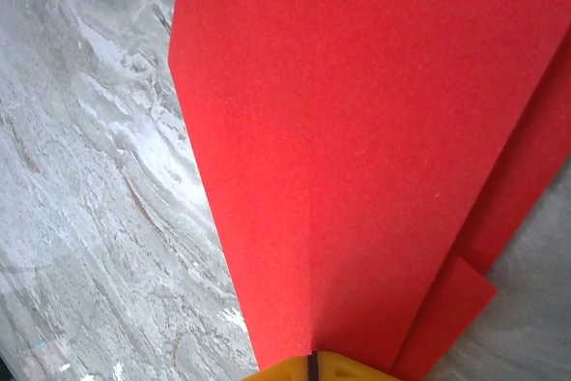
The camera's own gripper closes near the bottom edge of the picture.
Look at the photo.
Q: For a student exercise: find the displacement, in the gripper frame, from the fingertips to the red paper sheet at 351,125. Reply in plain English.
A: 7 millimeters to the right, 60 millimeters up and 4 millimeters forward to reach the red paper sheet at 351,125.
